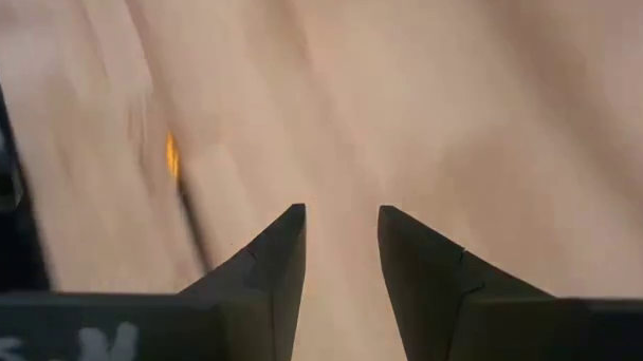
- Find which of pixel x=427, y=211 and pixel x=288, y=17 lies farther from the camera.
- I'd go with pixel x=288, y=17.
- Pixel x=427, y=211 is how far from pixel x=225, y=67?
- Best guess: 19.7 cm.
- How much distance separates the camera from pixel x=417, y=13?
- About 23.5 cm.
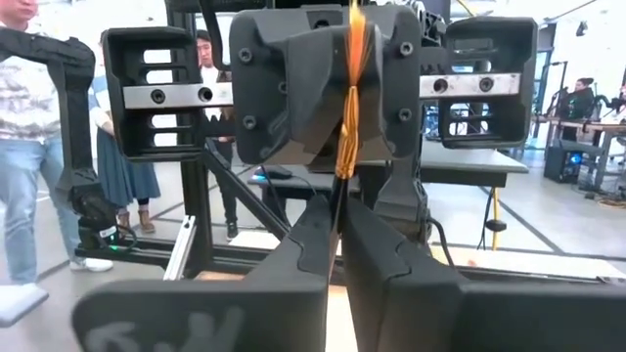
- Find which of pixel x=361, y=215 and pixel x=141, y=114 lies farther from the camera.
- I'd go with pixel x=141, y=114.
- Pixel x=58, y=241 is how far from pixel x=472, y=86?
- Best guess: 311.5 cm.
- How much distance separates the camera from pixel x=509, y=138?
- About 14.5 cm.
